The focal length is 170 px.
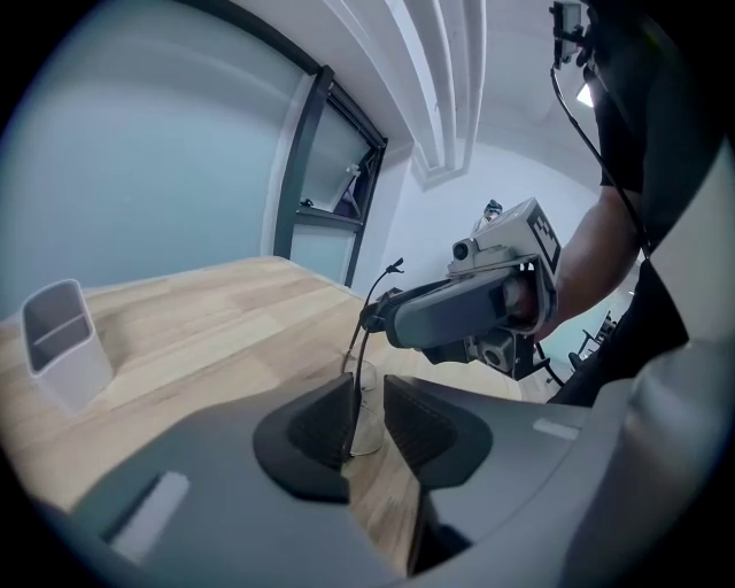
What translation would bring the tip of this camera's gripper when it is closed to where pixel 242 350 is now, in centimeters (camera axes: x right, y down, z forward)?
(-17.4, 2.7, 8.7)

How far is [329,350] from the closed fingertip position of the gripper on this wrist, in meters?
0.16

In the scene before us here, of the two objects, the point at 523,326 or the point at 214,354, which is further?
the point at 214,354

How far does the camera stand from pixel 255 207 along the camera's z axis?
2.520 ft

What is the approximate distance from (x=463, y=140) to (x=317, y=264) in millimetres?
2028

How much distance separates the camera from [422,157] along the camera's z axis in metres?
1.71

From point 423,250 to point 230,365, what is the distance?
2.58 meters

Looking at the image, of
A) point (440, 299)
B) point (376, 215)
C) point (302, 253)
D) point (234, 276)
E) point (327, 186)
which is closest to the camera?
point (440, 299)

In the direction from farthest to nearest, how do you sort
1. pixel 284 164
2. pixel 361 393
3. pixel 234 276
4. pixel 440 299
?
pixel 284 164, pixel 234 276, pixel 361 393, pixel 440 299

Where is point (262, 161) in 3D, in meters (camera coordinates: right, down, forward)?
(-0.526, -0.660, 0.676)

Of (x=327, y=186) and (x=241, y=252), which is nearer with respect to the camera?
(x=241, y=252)

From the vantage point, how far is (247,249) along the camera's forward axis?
2.730 ft

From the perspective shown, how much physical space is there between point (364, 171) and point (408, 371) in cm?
181.8

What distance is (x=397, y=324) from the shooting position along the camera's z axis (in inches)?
3.88

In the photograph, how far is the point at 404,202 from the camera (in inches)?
65.87

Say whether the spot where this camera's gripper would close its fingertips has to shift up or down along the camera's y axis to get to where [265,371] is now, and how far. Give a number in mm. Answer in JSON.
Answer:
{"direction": "down", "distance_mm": 45}

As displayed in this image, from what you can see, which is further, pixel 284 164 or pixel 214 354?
pixel 284 164

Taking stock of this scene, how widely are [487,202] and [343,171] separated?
1.93 m

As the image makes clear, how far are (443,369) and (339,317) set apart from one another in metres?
0.22

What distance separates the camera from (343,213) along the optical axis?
1.70m

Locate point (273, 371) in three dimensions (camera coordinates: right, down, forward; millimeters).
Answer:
(-114, 99, 188)

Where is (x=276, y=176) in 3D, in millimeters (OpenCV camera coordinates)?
(-485, -621, 770)

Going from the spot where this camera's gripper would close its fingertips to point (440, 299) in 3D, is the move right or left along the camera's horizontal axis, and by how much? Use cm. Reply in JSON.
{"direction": "right", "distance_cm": 3.5}

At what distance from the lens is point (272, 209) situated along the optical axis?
843 millimetres

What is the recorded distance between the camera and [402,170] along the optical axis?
1.39 metres

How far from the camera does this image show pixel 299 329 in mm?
276

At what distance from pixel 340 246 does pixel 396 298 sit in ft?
5.06
